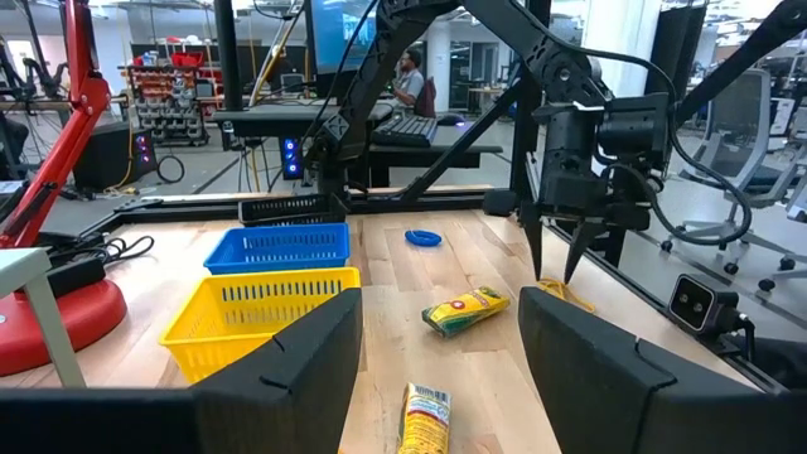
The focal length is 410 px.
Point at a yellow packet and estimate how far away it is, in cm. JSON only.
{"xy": [426, 402], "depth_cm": 28.7}
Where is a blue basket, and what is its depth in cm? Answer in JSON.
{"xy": [256, 250], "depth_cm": 53.2}
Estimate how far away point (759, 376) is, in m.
0.341
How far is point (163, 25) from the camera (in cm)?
434.1
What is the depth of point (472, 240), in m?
0.635
